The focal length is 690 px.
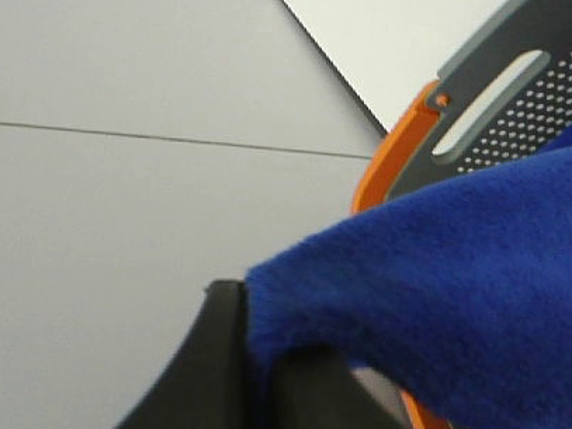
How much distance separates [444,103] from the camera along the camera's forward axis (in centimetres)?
47.9

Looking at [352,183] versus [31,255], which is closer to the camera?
[31,255]

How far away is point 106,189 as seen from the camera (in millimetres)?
560

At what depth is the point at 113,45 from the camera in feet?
2.400

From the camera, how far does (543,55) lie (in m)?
0.471

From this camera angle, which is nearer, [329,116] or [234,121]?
[234,121]

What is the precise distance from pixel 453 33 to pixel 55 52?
410 millimetres

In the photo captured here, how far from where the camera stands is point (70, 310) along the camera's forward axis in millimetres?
459

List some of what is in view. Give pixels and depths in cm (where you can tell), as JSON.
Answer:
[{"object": "grey perforated basket", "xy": [567, 73], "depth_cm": 48.4}, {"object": "royal-blue towel", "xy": [517, 293]}]

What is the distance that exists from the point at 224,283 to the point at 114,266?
15.87 inches

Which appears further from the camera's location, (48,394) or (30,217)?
(30,217)

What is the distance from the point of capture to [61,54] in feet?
2.227

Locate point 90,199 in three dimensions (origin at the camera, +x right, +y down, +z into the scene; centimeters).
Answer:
(-15.5, -1.2, 54.4)

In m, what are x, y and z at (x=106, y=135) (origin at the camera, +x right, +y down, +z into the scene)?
(-0.161, -0.070, 0.611)

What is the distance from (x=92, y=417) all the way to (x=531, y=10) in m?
0.353

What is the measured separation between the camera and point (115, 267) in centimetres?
50.2

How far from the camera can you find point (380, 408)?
0.082 meters

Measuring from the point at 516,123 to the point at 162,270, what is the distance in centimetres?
28.4
